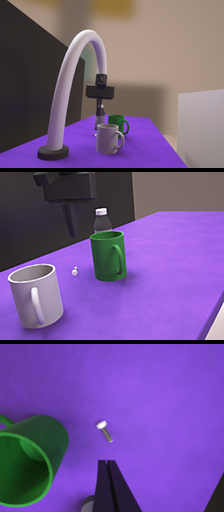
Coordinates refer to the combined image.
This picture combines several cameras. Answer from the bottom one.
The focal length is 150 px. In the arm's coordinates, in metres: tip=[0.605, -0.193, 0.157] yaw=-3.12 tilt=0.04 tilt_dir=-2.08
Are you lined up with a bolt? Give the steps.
Bolt: at (104, 430)
Spot straight below the gripper: (101, 436)
Gap right in the picture ≈ 0.005 m
Gap up in the picture ≈ 0.013 m
Picture right, in the arm's axes = (cos(yaw), sin(yaw)) = (cos(-3.12), sin(-3.12)) = (-1.000, -0.022)
Picture up, in the arm's axes = (-sin(yaw), cos(yaw)) = (0.022, -1.000)
Move = gap right × picture right + gap up × picture up = 0.005 × (-1.000, -0.022) + 0.013 × (0.022, -1.000) = (-0.005, -0.013) m
Target = tip + move = (0.605, -0.193) + (-0.005, -0.013) = (0.600, -0.206) m
Distance to move = √((-0.005)² + (-0.013)²) = 0.014 m
Lined up (within 0.02 m)? 0.014 < 0.02, so yes
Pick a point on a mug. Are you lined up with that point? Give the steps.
Mug: at (15, 458)
Spot straight below the gripper: (101, 436)
Gap right in the picture ≈ -0.121 m
Gap up in the picture ≈ -0.022 m
Picture right, in the arm's axes = (cos(yaw), sin(yaw)) = (cos(-3.12), sin(-3.12)) = (-1.000, -0.022)
Picture up, in the arm's axes = (-sin(yaw), cos(yaw)) = (0.022, -1.000)
Move = gap right × picture right + gap up × picture up = -0.121 × (-1.000, -0.022) + (-0.022) × (0.022, -1.000) = (0.121, 0.025) m
Target = tip + move = (0.605, -0.193) + (0.121, 0.025) = (0.726, -0.168) m
Distance to move = √(0.121² + 0.025²) = 0.124 m
Lined up (within 0.02 m)? 0.124 ≥ 0.02, so no
